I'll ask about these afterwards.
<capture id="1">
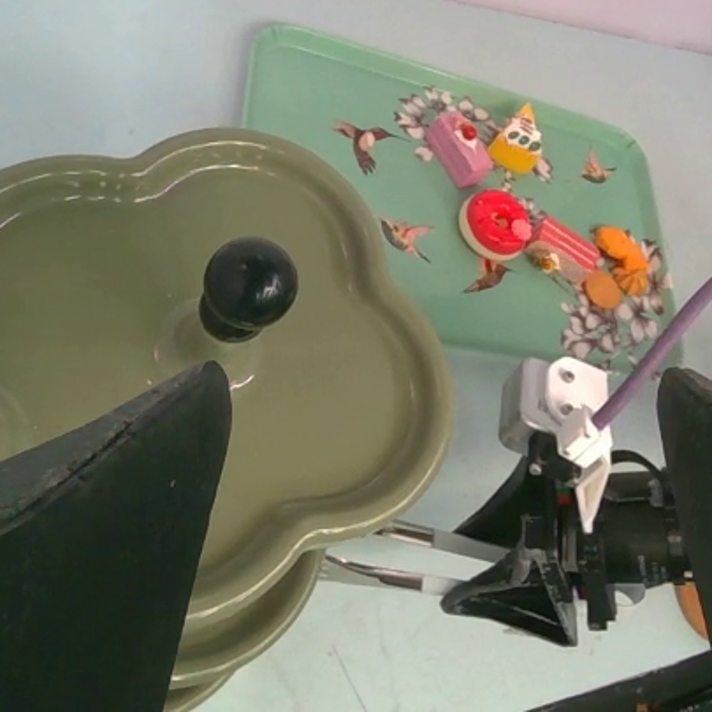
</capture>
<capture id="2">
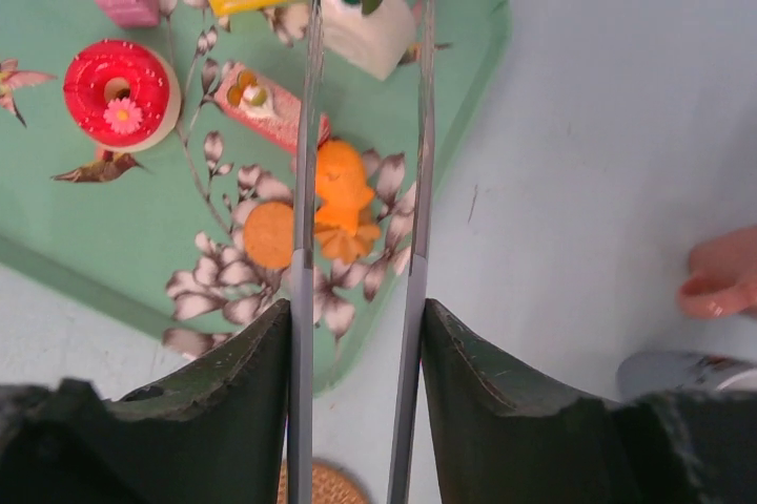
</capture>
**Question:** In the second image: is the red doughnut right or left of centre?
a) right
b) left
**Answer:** b

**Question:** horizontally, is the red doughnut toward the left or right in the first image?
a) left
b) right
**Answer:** b

